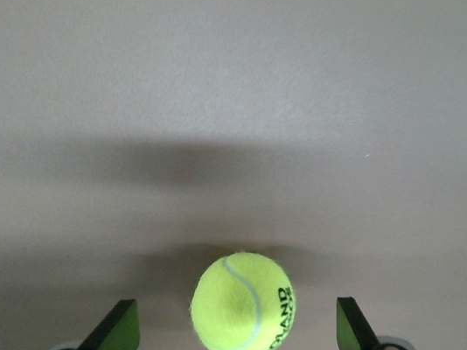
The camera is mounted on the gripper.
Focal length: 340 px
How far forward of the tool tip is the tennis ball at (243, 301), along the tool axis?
0.04 m
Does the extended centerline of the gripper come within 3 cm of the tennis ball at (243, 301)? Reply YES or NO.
YES
